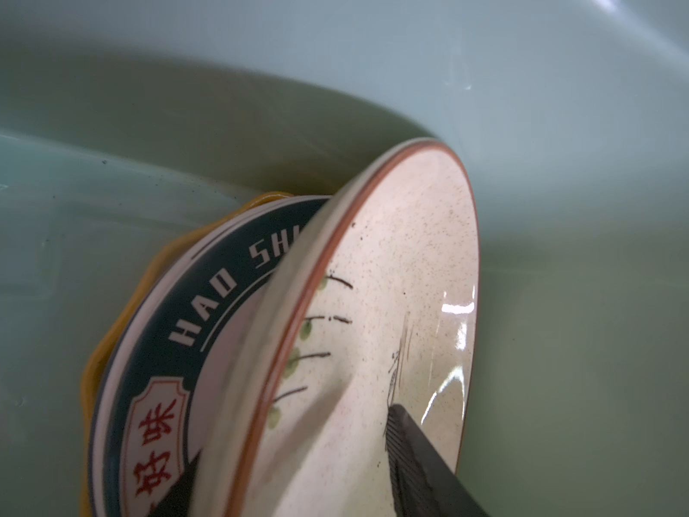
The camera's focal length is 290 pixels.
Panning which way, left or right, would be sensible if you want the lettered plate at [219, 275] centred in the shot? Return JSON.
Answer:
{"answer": "left"}
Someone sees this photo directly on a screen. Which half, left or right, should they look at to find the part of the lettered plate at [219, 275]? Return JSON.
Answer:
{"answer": "left"}
